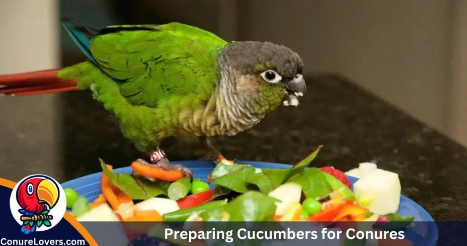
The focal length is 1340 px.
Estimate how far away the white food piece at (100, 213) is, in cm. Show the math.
Edge pixels: (75, 217), (118, 217)
Physical size ≈ 2.0 cm
Apparent size = 118 - 75 = 43 px
Depth = focal length · physical size / apparent size = 1340 · 2.0 / 43 = 62.3 cm
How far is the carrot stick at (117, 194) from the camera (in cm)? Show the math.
Edge pixels: (101, 180), (132, 216)
Physical size ≈ 2.3 cm
Apparent size = √((132 - 101)² + (216 - 180)²) = 48 px
Depth = focal length · physical size / apparent size = 1340 · 2.3 / 48 = 64.2 cm
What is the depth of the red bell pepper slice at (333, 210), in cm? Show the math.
Edge pixels: (308, 219), (353, 202)
Physical size ≈ 2.3 cm
Apparent size = √((353 - 308)² + (219 - 202)²) = 48 px
Depth = focal length · physical size / apparent size = 1340 · 2.3 / 48 = 64.2 cm
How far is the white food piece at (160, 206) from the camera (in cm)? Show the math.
Edge pixels: (136, 203), (179, 209)
Physical size ≈ 2.1 cm
Apparent size = √((179 - 136)² + (209 - 203)²) = 43 px
Depth = focal length · physical size / apparent size = 1340 · 2.1 / 43 = 65.4 cm
